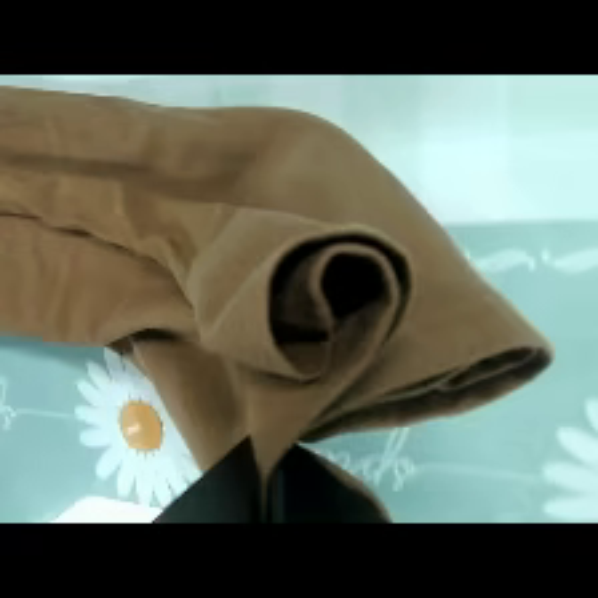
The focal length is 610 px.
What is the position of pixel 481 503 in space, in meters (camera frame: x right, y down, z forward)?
(0.121, 0.093, 0.335)

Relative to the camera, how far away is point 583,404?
0.979 ft

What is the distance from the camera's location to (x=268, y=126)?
0.31 m

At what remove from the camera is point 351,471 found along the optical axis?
36.8 cm

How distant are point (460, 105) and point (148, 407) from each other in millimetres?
271

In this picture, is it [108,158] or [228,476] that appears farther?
[108,158]

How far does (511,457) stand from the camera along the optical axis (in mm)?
321

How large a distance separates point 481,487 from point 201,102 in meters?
0.27

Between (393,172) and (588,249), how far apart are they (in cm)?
9.8

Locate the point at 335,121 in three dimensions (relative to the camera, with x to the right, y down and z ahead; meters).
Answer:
(0.039, -0.110, 0.318)

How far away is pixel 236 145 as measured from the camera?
12.26 inches

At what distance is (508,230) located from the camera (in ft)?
0.96

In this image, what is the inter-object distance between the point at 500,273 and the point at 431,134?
0.249 ft

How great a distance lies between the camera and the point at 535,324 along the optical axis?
0.30 meters

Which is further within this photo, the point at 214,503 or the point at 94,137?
the point at 94,137

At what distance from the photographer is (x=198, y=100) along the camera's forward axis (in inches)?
13.88

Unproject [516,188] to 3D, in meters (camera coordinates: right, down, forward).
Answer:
(0.120, -0.068, 0.287)

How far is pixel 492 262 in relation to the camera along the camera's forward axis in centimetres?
30.1

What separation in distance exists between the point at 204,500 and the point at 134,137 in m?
0.24

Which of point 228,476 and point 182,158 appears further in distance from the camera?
point 182,158

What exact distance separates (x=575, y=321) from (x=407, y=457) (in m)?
0.12
